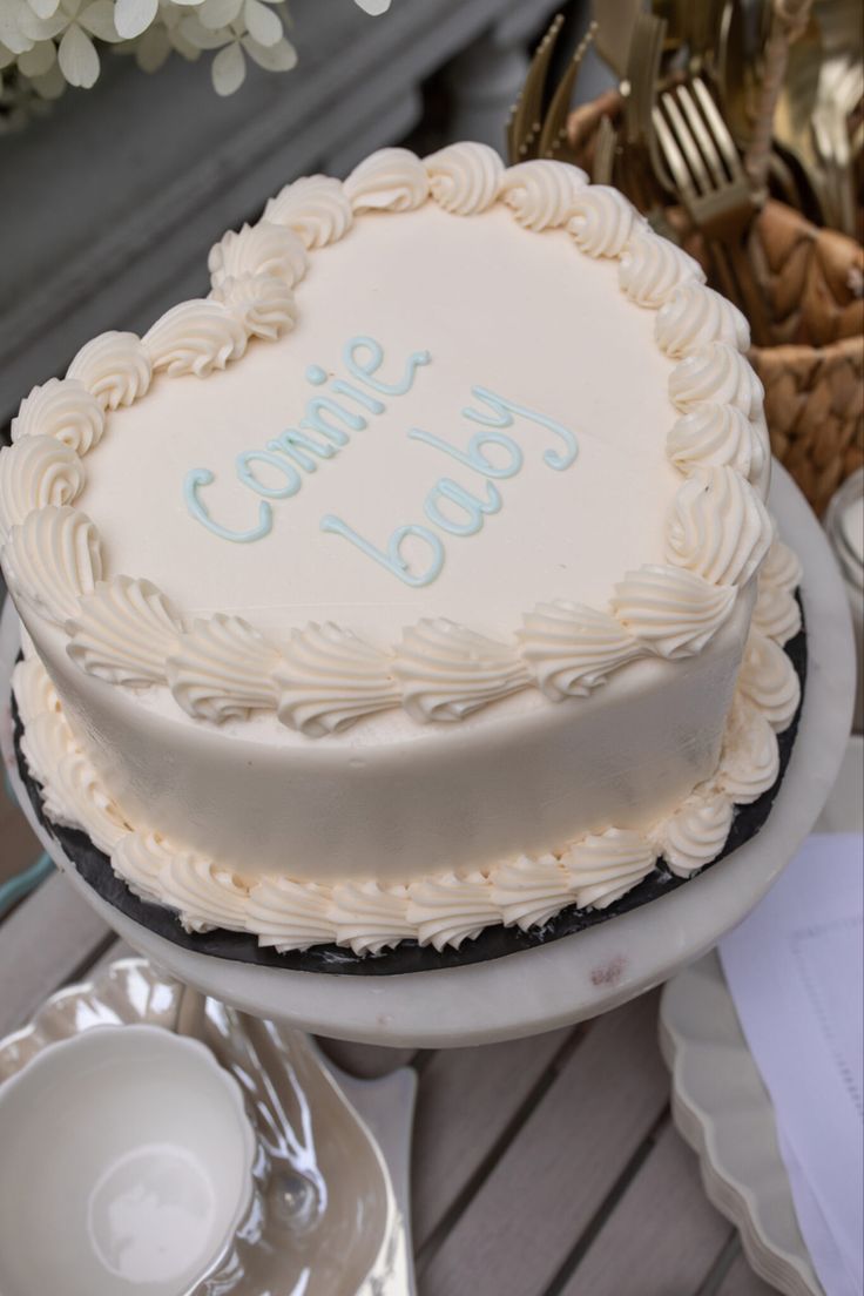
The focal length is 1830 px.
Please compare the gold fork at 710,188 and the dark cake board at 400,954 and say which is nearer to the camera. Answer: dark cake board
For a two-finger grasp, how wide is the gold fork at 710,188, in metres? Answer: 0.026
